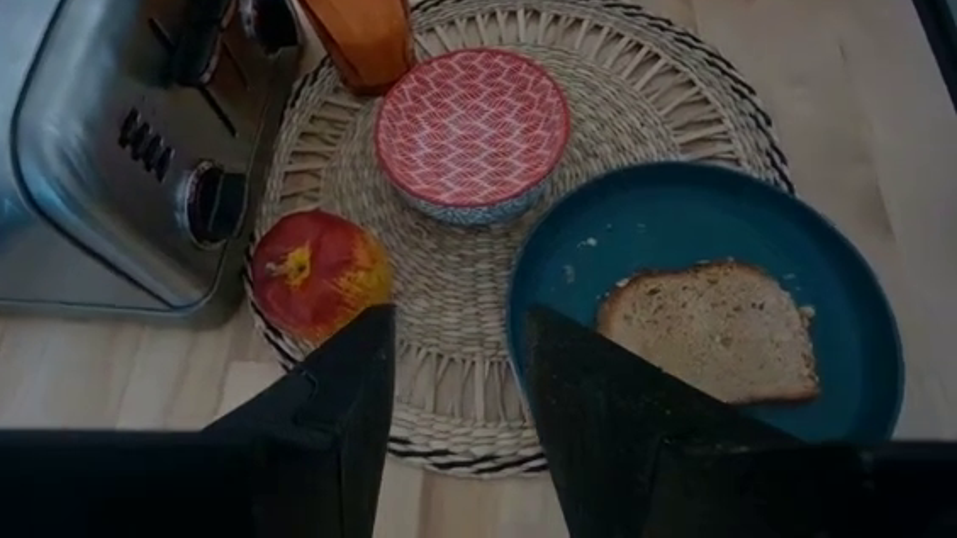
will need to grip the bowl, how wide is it 4.7 inches.
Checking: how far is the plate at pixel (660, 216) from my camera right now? 13.6 inches.
